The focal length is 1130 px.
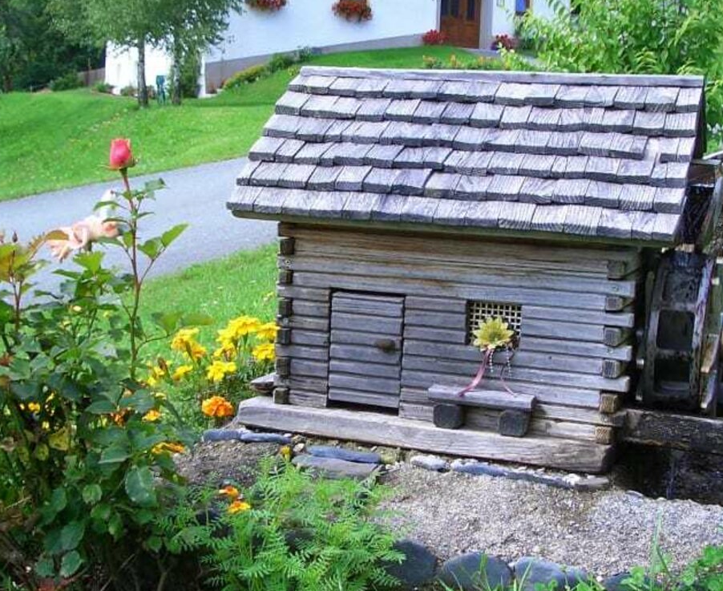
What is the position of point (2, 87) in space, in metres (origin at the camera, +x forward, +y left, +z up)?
(40.92, 12.90, 7.48)

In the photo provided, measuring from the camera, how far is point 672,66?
8164 millimetres

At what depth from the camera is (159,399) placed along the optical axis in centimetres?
350

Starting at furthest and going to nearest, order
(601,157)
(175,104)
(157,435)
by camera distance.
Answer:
(175,104)
(601,157)
(157,435)

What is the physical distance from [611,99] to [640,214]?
0.61 m

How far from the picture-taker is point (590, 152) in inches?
167

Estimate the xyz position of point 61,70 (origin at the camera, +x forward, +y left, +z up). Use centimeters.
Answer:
(4697, 1242, 933)

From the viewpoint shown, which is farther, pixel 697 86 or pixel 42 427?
pixel 697 86

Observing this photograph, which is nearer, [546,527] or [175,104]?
[546,527]

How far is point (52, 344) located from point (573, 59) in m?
5.76

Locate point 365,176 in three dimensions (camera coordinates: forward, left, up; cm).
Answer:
(448, -1, 47)

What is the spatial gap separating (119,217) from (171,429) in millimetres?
675

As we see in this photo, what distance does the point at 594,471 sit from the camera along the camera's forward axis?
432 cm

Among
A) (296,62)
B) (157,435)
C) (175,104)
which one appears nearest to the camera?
(157,435)

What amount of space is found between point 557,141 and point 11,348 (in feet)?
7.09

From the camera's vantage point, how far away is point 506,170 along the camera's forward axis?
4.33 m

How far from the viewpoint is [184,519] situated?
3534mm

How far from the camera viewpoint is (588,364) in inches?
171

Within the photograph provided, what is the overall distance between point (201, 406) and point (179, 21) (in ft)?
71.8

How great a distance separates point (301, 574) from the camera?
11.1 ft

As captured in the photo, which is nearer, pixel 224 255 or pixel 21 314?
pixel 21 314

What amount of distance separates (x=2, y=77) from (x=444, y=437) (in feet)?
101

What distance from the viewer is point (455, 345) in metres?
4.57
